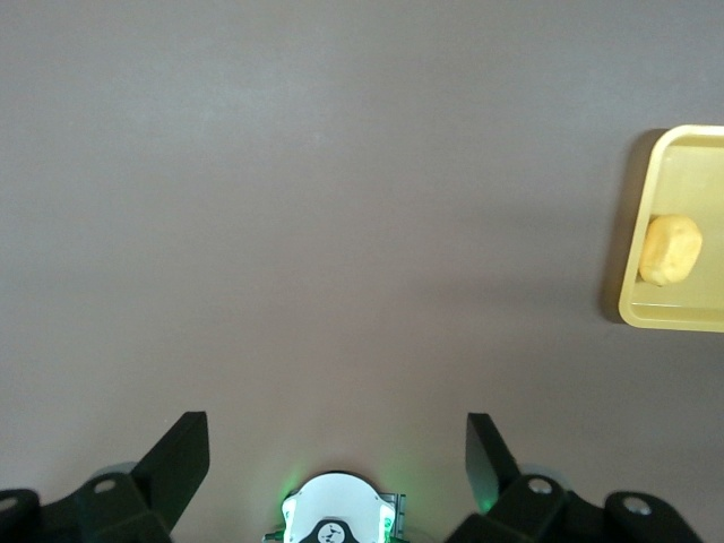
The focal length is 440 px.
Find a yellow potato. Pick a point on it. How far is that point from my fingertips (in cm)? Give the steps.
Where the fingertips would meet: pixel (337, 442), depth: about 16.4 cm
Yellow potato: pixel (672, 243), depth: about 54.4 cm
Ahead = object depth - fingertip depth = 54.4 - 16.4 = 38.0 cm
Right of the fingertips: about 39.5 cm
Down from the fingertips: about -10.3 cm
Total distance = sqrt(ahead^2 + right^2 + down^2) = sqrt(38.0^2 + 39.5^2 + (-10.3)^2) = 55.8 cm
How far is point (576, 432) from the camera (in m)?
0.66
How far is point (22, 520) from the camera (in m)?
0.10
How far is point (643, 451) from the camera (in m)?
0.66
